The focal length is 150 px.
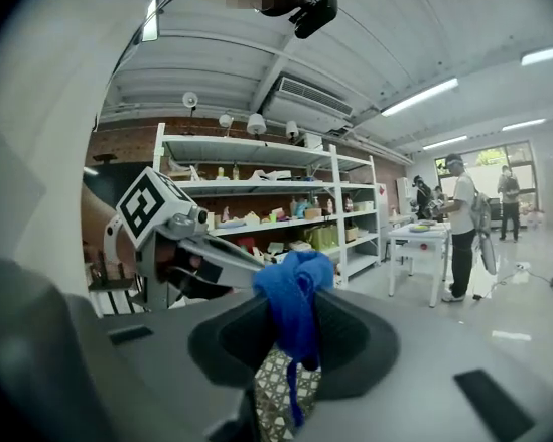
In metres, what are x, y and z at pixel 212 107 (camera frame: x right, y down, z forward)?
(-0.885, -1.464, 1.649)

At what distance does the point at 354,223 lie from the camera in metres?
2.74

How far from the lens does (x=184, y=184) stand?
1166 millimetres

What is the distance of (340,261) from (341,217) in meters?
0.57

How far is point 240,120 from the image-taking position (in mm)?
1920

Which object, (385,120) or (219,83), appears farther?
(385,120)

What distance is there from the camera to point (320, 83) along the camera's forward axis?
5.241ft

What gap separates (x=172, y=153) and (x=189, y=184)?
56.1 centimetres

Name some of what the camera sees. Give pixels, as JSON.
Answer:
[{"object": "cloth", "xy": [293, 298]}]

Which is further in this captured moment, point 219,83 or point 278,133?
point 278,133

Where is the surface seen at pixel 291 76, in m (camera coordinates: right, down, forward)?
(0.144, -1.875, 1.491)

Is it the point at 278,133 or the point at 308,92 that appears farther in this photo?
the point at 278,133

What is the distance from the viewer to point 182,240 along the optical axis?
0.15 m

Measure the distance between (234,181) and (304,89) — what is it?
148.0 cm

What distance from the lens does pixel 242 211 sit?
196.8cm

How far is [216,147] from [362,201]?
8.309 feet

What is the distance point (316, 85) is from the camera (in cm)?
163.7

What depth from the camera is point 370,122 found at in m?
2.50
